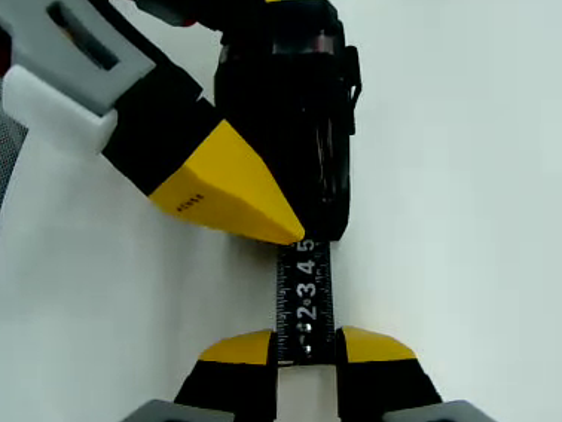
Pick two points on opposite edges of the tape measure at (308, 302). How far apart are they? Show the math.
Real size ≈ 2.1 cm
Endpoints: (277, 302), (332, 302)
Size in the image = 332 − 277 = 55 px
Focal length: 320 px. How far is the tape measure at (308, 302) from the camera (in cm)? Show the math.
Depth = focal length × real size / size in the image = 320 × 2.1 / 55 = 12.2 cm
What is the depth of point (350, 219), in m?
0.149
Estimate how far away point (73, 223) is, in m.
0.169
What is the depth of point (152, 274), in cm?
14.8
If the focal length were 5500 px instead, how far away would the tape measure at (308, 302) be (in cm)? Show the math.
Depth = focal length × real size / size in the image = 5500 × 2.1 / 55 = 210.0 cm
